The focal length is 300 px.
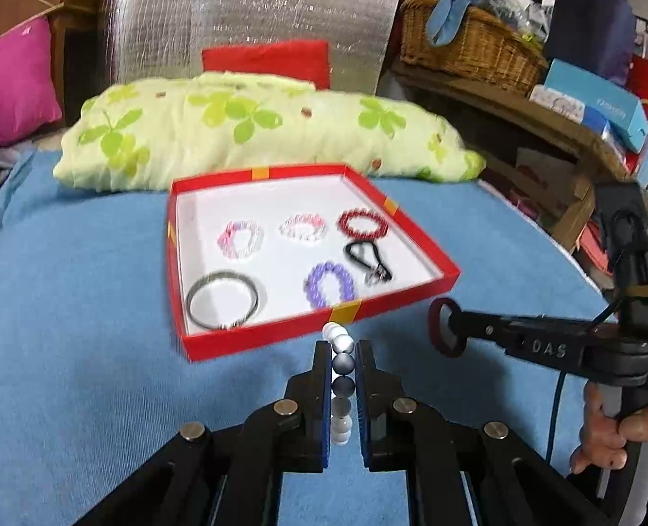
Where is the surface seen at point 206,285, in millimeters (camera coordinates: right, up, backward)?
(-106, -20, -255)

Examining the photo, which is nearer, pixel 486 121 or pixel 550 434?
pixel 550 434

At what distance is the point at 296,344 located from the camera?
0.225 m

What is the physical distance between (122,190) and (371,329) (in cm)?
41.3

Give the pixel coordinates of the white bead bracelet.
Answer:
[341, 376]

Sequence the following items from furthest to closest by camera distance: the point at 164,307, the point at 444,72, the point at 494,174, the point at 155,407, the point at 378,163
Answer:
the point at 494,174 > the point at 444,72 > the point at 378,163 > the point at 164,307 > the point at 155,407

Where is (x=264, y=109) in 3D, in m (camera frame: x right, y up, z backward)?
(-0.091, 0.230, -0.400)

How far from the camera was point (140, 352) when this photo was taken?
19.4 cm

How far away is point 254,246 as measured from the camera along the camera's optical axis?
30.6 cm

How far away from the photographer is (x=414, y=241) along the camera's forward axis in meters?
0.341

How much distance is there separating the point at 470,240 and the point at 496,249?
4.5 cm

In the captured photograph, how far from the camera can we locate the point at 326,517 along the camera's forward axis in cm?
13.2

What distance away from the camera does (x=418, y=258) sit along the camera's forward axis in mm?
332

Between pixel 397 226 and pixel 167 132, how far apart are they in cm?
34.6

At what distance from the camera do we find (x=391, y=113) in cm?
48.1

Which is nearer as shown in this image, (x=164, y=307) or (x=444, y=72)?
(x=164, y=307)

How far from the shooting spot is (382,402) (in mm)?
80

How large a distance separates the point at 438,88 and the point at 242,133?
681mm
